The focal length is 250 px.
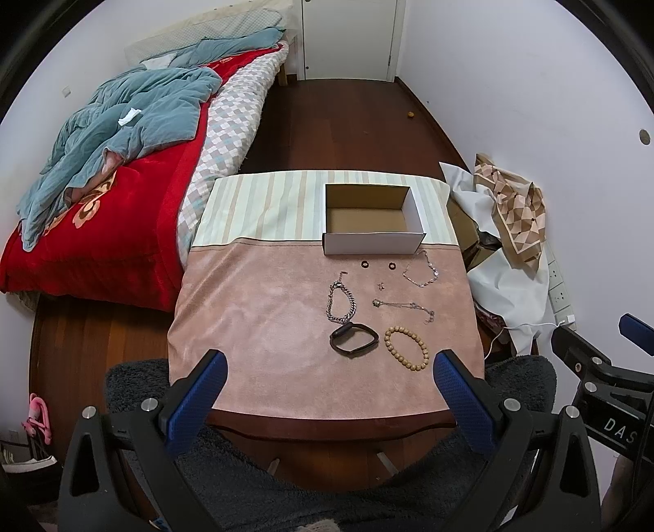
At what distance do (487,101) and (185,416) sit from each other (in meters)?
1.438

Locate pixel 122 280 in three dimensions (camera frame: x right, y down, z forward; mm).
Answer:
(-585, 8, 532)

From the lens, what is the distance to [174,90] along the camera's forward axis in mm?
630

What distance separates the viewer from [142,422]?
0.179ft

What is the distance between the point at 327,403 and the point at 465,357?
25.5 cm

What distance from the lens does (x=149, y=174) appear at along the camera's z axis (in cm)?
51.0

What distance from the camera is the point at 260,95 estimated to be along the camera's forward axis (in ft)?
2.813

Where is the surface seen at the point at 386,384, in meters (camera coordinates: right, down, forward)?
(0.094, 0.171, 0.372)

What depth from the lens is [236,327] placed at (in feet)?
1.340

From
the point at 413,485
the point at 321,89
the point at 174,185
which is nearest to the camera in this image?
the point at 413,485

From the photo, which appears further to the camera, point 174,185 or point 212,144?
point 212,144

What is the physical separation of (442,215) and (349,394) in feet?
1.411

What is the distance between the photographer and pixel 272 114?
1495 mm

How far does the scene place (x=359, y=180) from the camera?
56.4 centimetres

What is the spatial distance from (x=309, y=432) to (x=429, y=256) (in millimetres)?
392

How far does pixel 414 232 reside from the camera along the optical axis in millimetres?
461

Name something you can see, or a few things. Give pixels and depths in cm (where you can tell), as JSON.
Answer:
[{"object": "tiny earring", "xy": [382, 286], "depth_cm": 44.4}, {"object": "black wristband", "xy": [354, 335], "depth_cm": 40.9}, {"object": "wooden bead bracelet", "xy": [407, 348]}, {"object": "small cloth-covered table", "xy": [261, 310], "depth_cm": 42.4}, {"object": "silver link bracelet", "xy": [341, 303]}, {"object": "empty white cardboard box", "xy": [373, 242], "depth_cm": 43.8}]
